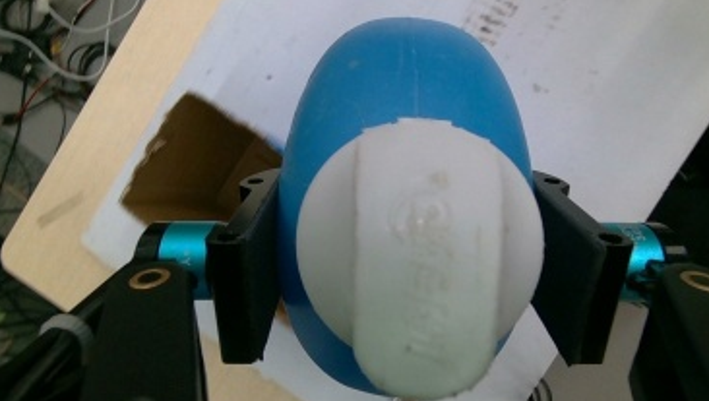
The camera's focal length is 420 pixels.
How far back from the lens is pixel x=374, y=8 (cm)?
43.9 centimeters, roughly.

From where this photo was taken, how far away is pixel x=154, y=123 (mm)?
Looks like 471 millimeters.

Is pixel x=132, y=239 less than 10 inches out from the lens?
Nope.

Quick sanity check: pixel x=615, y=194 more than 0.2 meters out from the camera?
Yep.

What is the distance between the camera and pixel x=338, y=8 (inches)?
Looks like 17.4 inches.

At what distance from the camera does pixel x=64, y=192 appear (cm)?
Pixel x=64, y=192 sits about 49.3 centimeters away.

